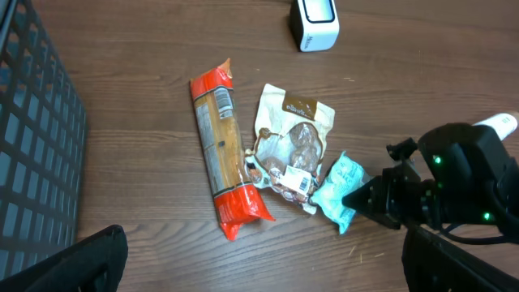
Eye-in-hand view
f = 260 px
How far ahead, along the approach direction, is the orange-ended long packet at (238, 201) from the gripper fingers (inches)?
~9.6 in.

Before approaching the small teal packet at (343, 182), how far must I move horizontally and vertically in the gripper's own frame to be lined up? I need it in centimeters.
14.5 cm to the right, 18.6 cm down.

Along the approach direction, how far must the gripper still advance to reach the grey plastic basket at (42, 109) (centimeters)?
~18.5 cm.

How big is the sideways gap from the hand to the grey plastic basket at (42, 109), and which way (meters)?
0.224 m to the left.

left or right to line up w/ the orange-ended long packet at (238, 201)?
Left.

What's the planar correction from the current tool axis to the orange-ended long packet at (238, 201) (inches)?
1.3 in to the left, 6.8 in down.

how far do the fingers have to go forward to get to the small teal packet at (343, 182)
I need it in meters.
~0.316 m.

